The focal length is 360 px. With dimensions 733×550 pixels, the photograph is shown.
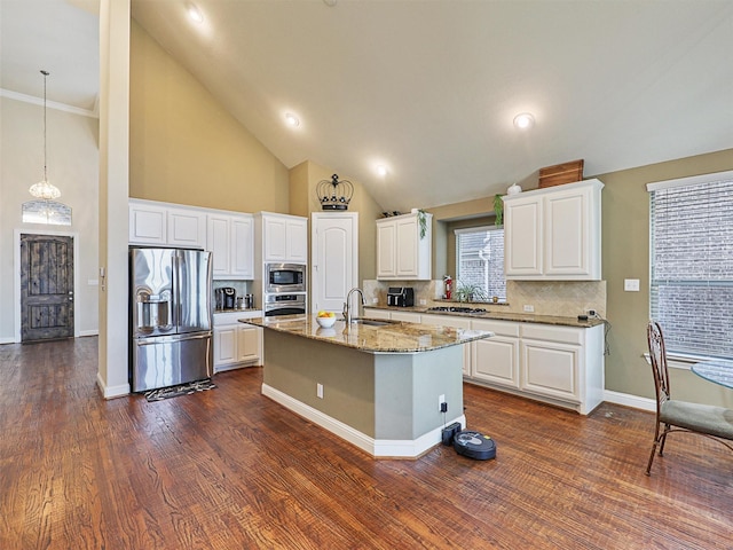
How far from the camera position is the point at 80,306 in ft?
24.8

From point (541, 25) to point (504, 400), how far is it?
3.46m

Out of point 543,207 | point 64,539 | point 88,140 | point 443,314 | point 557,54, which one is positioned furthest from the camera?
point 88,140

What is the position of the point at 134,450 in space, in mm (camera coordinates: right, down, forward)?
(-1744, 1322, 2703)

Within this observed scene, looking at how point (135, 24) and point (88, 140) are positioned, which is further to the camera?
point (88, 140)

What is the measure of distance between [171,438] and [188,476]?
70 cm

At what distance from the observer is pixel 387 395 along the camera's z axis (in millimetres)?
2639

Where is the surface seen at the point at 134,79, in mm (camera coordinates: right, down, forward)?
(-3158, -2659, 4895)

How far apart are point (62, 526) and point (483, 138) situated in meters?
4.62

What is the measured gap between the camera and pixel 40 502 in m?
2.08

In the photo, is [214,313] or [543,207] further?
[214,313]

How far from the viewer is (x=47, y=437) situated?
9.55 ft

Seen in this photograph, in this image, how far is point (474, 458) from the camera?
2572 mm

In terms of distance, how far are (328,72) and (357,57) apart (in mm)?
493

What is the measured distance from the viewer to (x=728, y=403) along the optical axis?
3.18 metres

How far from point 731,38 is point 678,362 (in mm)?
2666

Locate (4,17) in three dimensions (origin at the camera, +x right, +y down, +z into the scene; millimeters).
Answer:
(-4798, -3403, 4758)

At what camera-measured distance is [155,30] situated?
16.1ft

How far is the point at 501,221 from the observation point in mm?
4555

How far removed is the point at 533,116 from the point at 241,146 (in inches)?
171

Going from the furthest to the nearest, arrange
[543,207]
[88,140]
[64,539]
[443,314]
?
[88,140]
[443,314]
[543,207]
[64,539]

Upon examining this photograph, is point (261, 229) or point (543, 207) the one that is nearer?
point (543, 207)

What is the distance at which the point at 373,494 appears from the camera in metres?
2.15
